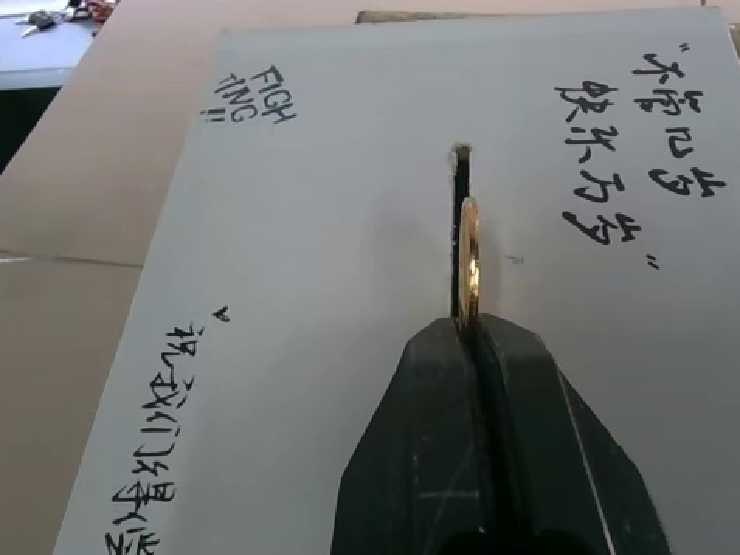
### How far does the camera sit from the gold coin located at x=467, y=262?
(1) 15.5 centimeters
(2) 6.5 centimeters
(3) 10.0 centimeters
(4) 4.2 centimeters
(3)

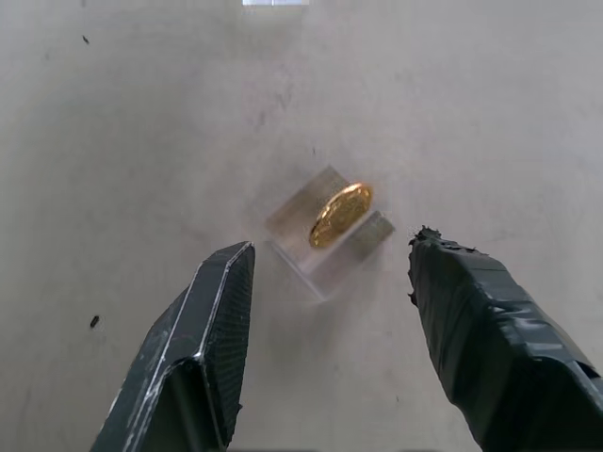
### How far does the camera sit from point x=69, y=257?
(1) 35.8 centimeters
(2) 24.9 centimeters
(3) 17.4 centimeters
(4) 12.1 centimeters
(4)

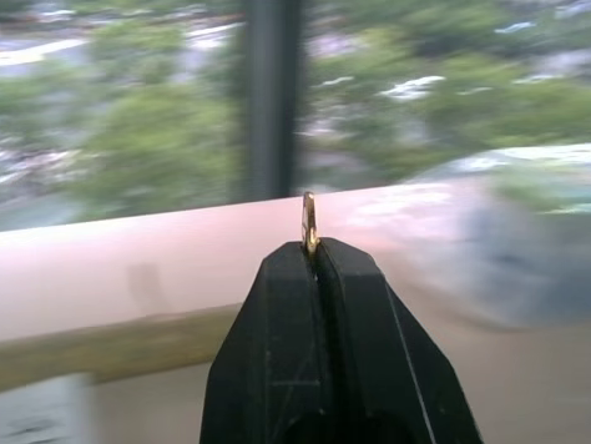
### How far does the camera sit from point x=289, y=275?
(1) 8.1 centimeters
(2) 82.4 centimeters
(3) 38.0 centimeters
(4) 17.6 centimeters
(1)

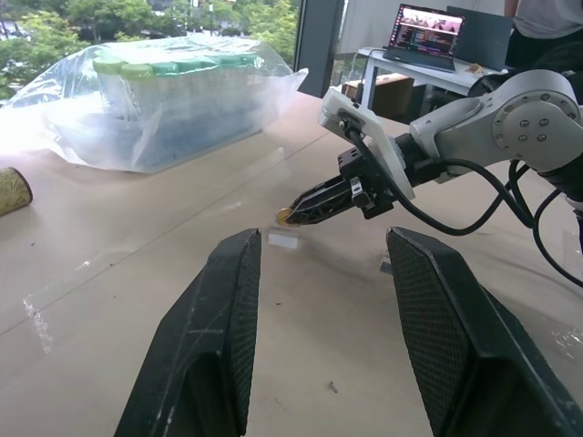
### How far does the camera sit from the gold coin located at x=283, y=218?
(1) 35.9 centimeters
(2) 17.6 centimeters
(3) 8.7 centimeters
(1)

